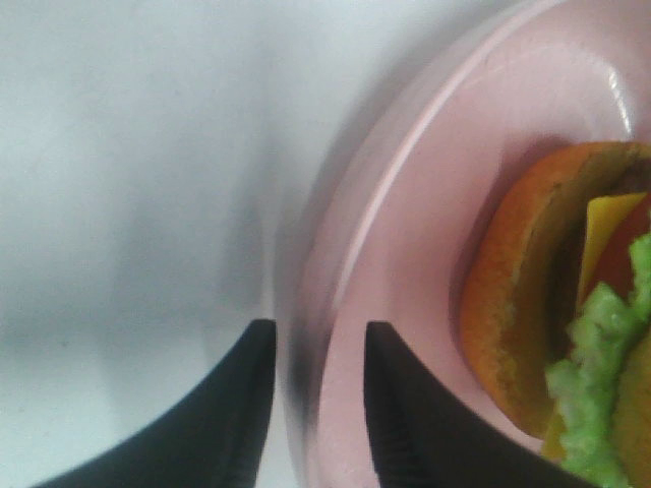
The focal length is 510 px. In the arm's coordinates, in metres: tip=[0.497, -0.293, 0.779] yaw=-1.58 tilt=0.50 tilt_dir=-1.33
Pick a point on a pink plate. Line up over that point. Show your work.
Pink plate: at (407, 203)
Spot straight below the gripper: (291, 326)
Error right in the image: about 0.036 m
Error up in the image: about 0.030 m
Image right, in the arm's axes = (cos(yaw), sin(yaw)) = (cos(-1.58), sin(-1.58)) = (-0.009, -1.000)
Image up, in the arm's axes = (-sin(yaw), cos(yaw)) = (1.000, -0.009)
Move = error right * image right + error up * image up = 0.036 * (-0.009, -1.000) + 0.030 * (1.000, -0.009) = (0.030, -0.036) m
Goal = tip + move = (0.497, -0.293) + (0.030, -0.036) = (0.527, -0.329) m
Distance to move = sqrt(0.030^2 + (-0.036)^2) = 0.047 m
Lined up to begin with (within 0.02 m)? 0.047 >= 0.02, so no
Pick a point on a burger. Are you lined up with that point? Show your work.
Burger: at (570, 336)
Spot straight below the gripper: (291, 326)
Error right in the image: about 0.065 m
Error up in the image: about -0.001 m
Image right, in the arm's axes = (cos(yaw), sin(yaw)) = (cos(-1.58), sin(-1.58)) = (-0.009, -1.000)
Image up, in the arm's axes = (-sin(yaw), cos(yaw)) = (1.000, -0.009)
Move = error right * image right + error up * image up = 0.065 * (-0.009, -1.000) + (-0.001) * (1.000, -0.009) = (-0.002, -0.065) m
Goal = tip + move = (0.497, -0.293) + (-0.002, -0.065) = (0.495, -0.358) m
Distance to move = sqrt((-0.002)^2 + (-0.065)^2) = 0.065 m
Lined up (within 0.02 m)? 0.065 >= 0.02, so no
